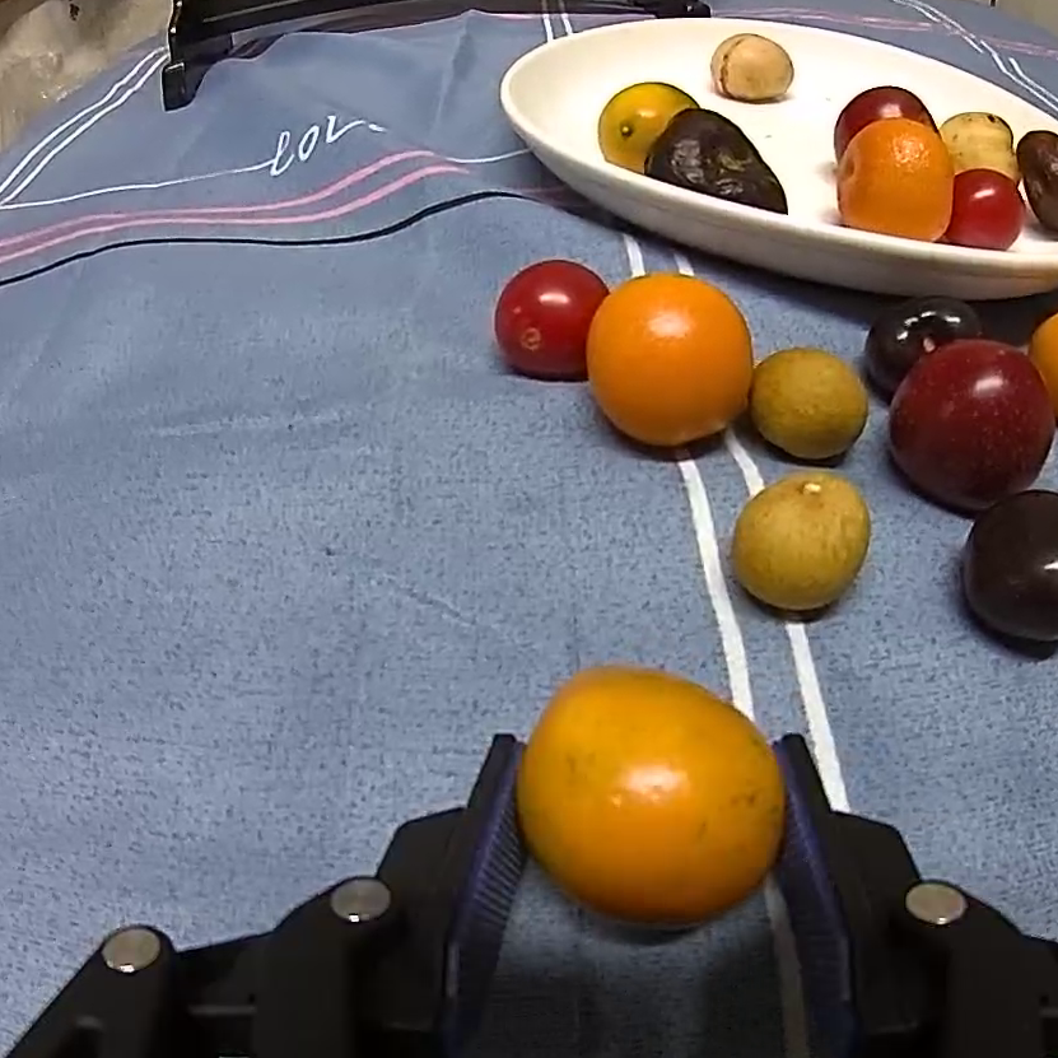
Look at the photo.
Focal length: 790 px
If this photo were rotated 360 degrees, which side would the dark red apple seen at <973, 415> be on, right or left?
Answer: Right.
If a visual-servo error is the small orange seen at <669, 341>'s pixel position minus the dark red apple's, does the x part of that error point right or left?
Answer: Left.
